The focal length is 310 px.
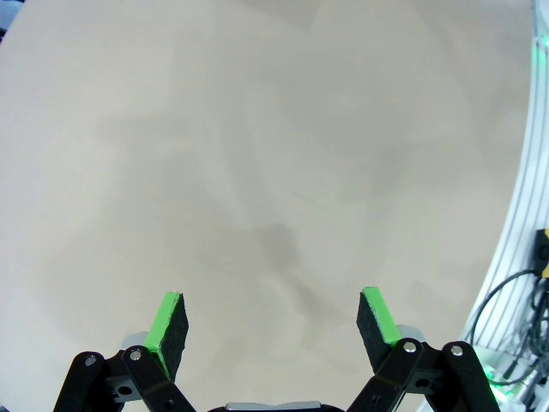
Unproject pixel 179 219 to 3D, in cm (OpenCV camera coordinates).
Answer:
(-7.3, 0.7, 23.6)

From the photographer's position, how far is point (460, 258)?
246mm

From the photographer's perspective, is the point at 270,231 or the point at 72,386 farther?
the point at 270,231

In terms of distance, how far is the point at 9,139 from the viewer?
8.92 inches

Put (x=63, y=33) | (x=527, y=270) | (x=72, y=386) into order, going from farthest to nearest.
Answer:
1. (x=527, y=270)
2. (x=63, y=33)
3. (x=72, y=386)

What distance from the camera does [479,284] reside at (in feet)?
0.81

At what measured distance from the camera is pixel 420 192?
0.796ft

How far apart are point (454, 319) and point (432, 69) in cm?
23.5

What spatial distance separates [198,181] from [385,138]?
155 millimetres

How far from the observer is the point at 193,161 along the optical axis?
9.27 inches

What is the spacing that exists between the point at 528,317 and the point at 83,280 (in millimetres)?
653

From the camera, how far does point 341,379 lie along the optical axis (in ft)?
0.80

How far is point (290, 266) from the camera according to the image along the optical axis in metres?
0.24

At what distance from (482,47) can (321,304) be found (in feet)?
1.00

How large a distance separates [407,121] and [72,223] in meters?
0.30

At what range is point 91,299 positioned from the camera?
235mm

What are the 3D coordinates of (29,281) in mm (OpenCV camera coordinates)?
(-238, 69, 232)

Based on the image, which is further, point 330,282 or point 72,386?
point 330,282

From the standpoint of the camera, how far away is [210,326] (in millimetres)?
239

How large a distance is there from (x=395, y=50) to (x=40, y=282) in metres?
0.39

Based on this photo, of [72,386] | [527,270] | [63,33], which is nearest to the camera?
[72,386]

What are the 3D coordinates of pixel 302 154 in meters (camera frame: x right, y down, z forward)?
(0.022, -0.044, 0.238)
